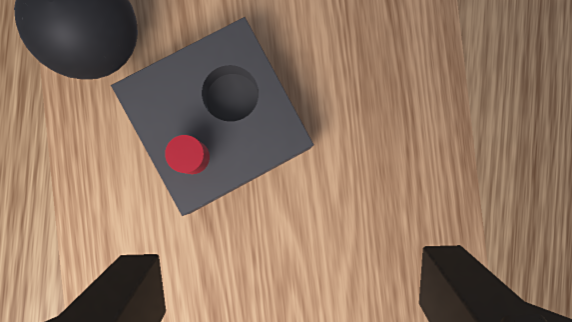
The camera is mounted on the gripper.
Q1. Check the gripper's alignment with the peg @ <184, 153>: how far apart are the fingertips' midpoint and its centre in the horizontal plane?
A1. 6.8 cm

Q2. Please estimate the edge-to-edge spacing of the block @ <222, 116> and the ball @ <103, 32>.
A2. 0.7 cm

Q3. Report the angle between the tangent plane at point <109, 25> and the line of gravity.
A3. 37 degrees

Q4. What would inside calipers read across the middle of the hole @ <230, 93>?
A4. 3.6 cm

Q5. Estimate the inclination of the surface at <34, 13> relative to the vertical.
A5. 68 degrees

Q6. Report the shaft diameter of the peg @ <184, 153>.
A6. 2.2 cm

